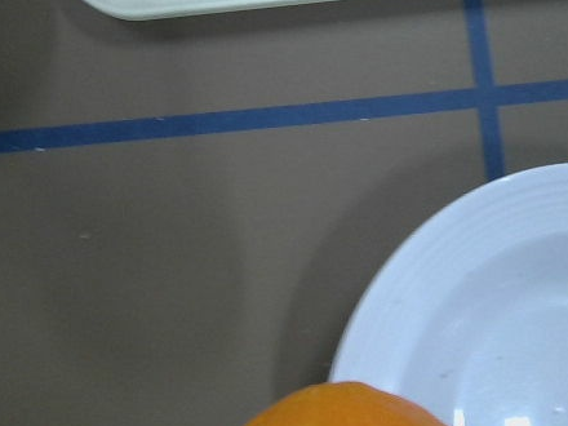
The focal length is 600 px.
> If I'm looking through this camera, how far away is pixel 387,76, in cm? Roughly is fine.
Around 29 centimeters
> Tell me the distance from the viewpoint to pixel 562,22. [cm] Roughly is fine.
Around 29 centimeters
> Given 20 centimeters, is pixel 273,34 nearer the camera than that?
No
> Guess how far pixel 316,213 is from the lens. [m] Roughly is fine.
Around 0.28 meters
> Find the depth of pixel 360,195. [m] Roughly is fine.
Around 0.28 meters
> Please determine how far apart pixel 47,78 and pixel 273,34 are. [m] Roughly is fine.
Around 0.11 meters
